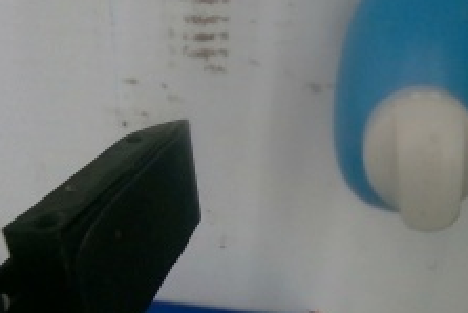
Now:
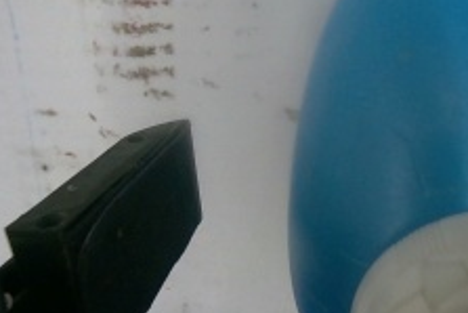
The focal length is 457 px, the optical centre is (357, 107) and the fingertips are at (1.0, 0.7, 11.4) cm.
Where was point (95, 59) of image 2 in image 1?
[169, 42]
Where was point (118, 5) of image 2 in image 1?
[189, 2]
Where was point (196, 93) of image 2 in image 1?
[243, 69]
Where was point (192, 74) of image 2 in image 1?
[240, 55]
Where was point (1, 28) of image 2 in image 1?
[102, 17]
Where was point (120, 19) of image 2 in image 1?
[190, 13]
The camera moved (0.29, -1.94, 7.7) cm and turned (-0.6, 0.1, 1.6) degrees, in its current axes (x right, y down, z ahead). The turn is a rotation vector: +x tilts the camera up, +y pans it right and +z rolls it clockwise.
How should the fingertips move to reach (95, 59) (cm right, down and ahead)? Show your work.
Match in image 1: (169, 42)
Lens distortion: small
Without the rotation = (169, 42) rotated by (0.6, -0.1, -1.6) degrees = (166, 42)
Shift in x = 166 - 95 = 71 px
Pixels from centre = 166 - 357 = -191 px
Depth = (focal length · move right - pixels from centre · move ahead) / shift = (457 · 0.29 - (-191) · 7.7) / 71 = (132.53 - (-1470.7)) / 71 = 1603.23 / 71 = 22.6 cm
Right of the camera = (x - centre x) · depth / focal length = (95 - 357) · 22.6 / 457 = -13.0 cm
Down from the camera = (y - centre y) · depth / focal length = (59 - 107) · 22.6 / 457 = -2.4 cm
From the fingertips = (right, down, depth) - fingertips = (-13.0, -2.4, 22.6) - (1.0, 0.7, 11.4) = (-14.0, -3.1, 11.2) cm
Would the fingertips close on that exact spot? no
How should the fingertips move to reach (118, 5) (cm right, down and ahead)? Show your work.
Match in image 1: (189, 2)
Lens distortion: small
Without the rotation = (189, 2) rotated by (0.6, -0.1, -1.6) degrees = (185, 2)
Shift in x = 185 - 118 = 67 px
Pixels from centre = 185 - 357 = -172 px
Depth = (focal length · move right - pixels from centre · move ahead) / shift = (457 · 0.29 - (-172) · 7.7) / 67 = (132.53 - (-1324.4)) / 67 = 1456.93 / 67 = 21.7 cm
Right of the camera = (x - centre x) · depth / focal length = (118 - 357) · 21.7 / 457 = -11.3 cm
Down from the camera = (y - centre y) · depth / focal length = (5 - 107) · 21.7 / 457 = -4.8 cm
From the fingertips = (right, down, depth) - fingertips = (-11.3, -4.8, 21.7) - (1.0, 0.7, 11.4) = (-12.3, -5.5, 10.3) cm
Would the fingertips close on that exact spot? no
